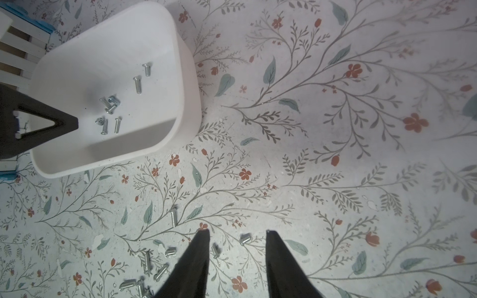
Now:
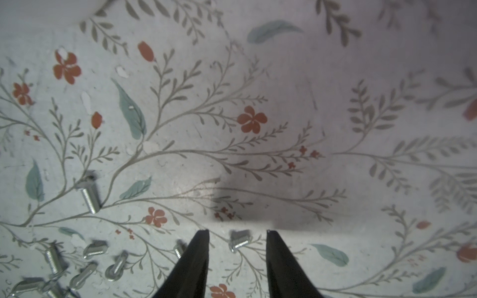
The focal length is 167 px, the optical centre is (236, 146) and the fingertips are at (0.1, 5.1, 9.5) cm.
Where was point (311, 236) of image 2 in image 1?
[283, 234]
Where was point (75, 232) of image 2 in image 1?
[161, 242]
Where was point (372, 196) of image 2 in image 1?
[307, 206]
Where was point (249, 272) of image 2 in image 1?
[253, 264]
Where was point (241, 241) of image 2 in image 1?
[246, 240]
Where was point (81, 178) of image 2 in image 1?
[170, 208]
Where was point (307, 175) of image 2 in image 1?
[273, 198]
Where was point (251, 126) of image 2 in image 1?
[245, 176]
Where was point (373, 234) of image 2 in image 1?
[315, 230]
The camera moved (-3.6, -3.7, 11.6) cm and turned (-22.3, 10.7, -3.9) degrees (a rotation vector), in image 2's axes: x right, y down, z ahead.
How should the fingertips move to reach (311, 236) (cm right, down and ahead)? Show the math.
Same point in image 1: (283, 234)
Lens distortion: small
Without the rotation = (283, 234) rotated by (22.3, -10.7, 3.9) degrees = (244, 162)
Disparity in y = 162 - 236 = -74 px
Pixels from centre = 162 - 146 = 16 px
Depth = (focal length * move down - pixels from centre * move ahead) / disparity = (167 * (-3.7) - 16 * 11.6) / (-74) = (-617.9 - 185.6) / (-74) = -803.5 / (-74) = 10.9 cm
Right of the camera: about 4.9 cm
Down from the camera: about 5.5 cm
Offset = (right, down, depth) - fingertips = (4.9, 5.5, 10.9) - (0.1, 5.1, 9.5) = (4.8, 0.4, 1.4) cm
Between the fingers? maybe
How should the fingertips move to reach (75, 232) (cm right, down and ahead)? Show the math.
Same point in image 1: (161, 242)
Lens distortion: small, but non-square pixels can throw off triangulation
Depth: about 12.6 cm
Right of the camera: about -12.2 cm
Down from the camera: about 6.1 cm
Offset = (right, down, depth) - fingertips = (-12.2, 6.1, 12.6) - (0.1, 5.1, 9.5) = (-12.3, 1.0, 3.1) cm
Between the fingers? no
